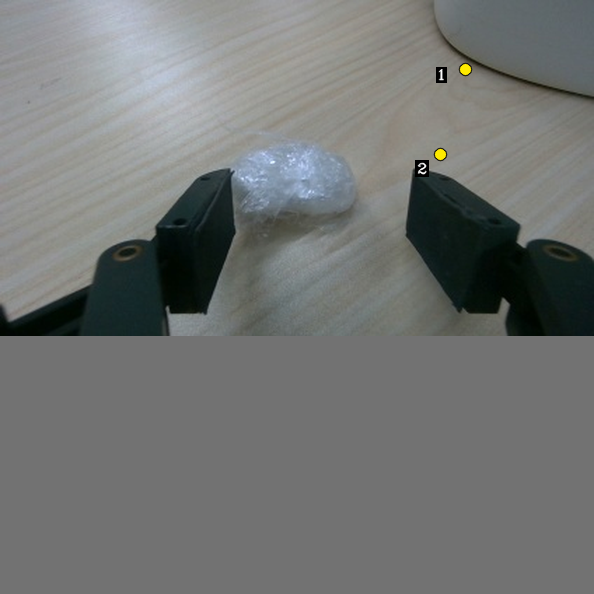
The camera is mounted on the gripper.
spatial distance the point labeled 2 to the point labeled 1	6.2 cm
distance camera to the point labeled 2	13.2 cm
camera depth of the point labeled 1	16.2 cm
